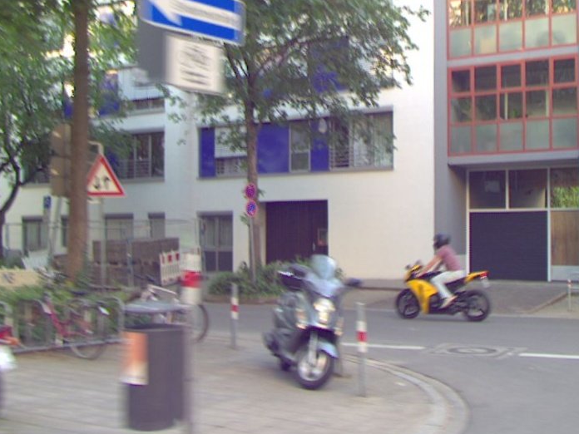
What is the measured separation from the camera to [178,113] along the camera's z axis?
3148cm

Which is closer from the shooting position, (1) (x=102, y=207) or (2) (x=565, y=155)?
(2) (x=565, y=155)

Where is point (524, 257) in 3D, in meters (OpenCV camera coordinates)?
(7.58, 1.24, 26.57)

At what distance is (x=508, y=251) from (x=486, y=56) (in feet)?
20.0

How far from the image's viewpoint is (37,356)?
34.3 ft

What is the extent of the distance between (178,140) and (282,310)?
2224 centimetres

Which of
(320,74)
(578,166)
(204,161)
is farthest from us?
(204,161)

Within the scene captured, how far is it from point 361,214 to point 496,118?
17.4 feet

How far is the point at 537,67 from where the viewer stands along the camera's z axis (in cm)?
2644

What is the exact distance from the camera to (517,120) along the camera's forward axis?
2486 cm

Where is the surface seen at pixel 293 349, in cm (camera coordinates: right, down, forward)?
(4, 141, 914)

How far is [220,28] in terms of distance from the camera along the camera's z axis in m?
5.27

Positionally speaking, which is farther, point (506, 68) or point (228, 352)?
point (506, 68)

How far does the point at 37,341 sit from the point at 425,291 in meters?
8.18

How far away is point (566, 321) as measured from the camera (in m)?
15.0

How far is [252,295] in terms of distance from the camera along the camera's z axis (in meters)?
21.7

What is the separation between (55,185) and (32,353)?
4.75 metres

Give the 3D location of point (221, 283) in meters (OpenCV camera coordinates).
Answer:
(-1.83, 1.74, 22.51)

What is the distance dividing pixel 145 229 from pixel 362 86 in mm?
12549

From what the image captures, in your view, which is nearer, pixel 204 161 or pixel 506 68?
pixel 506 68

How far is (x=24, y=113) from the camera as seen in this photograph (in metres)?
26.3

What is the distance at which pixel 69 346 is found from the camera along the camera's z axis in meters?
11.4

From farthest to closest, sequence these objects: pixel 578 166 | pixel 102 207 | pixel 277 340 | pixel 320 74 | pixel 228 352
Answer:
pixel 102 207
pixel 578 166
pixel 320 74
pixel 228 352
pixel 277 340
